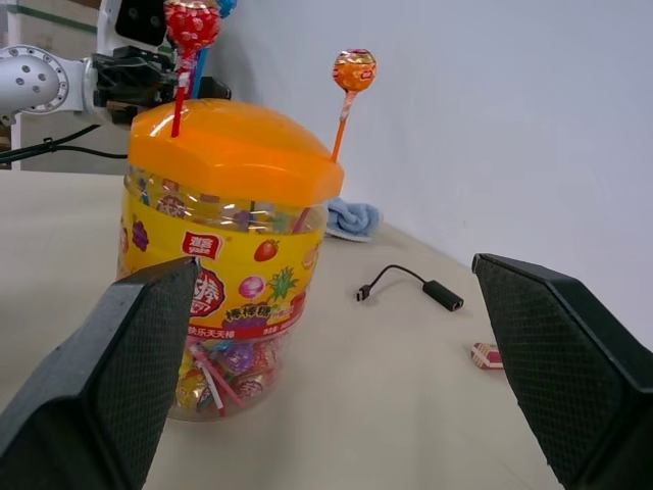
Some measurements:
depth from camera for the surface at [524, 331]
around 0.079 meters
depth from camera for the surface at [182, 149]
around 0.223 meters
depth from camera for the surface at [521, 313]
around 0.080 meters
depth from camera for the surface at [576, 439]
around 0.065 meters
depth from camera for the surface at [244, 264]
around 0.245 meters
